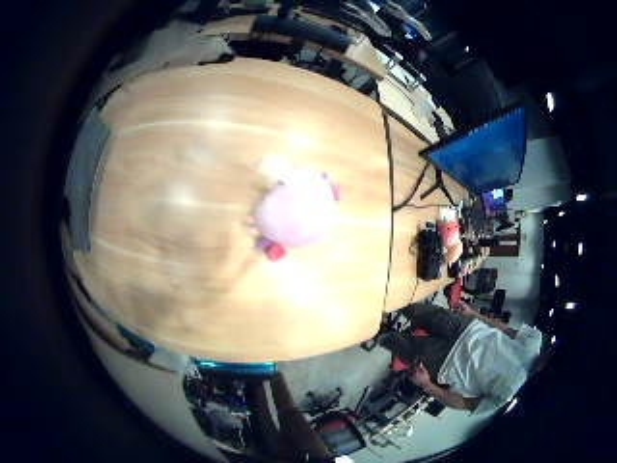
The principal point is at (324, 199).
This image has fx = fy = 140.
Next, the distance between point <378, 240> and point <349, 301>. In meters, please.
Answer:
Close to 0.164 m.
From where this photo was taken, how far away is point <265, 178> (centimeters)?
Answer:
About 25.1 cm from the camera.
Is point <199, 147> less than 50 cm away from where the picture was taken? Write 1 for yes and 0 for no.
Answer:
1
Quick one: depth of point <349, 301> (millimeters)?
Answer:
297 mm from the camera.
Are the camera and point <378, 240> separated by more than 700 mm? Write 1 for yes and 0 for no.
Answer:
0
